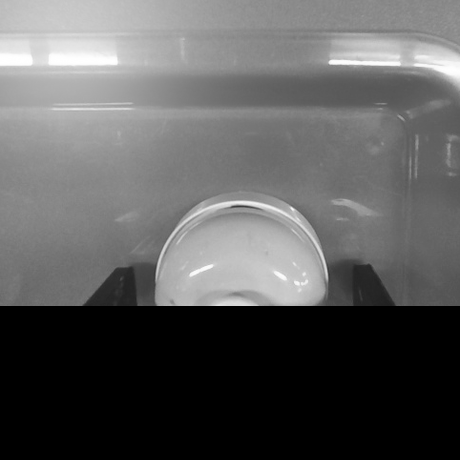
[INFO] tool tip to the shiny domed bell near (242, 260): 2 inches
